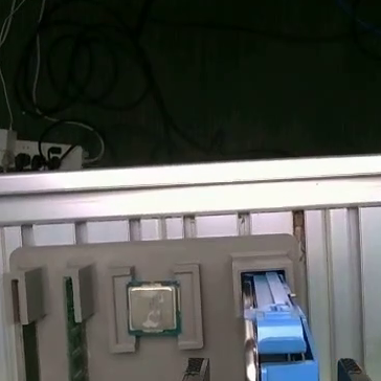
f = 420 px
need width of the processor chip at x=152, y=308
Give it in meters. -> 0.034 meters
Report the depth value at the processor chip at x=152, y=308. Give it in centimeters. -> 28.3 centimeters
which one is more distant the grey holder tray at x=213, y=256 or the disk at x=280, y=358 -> the grey holder tray
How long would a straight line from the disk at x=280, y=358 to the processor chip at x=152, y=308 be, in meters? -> 0.157 meters
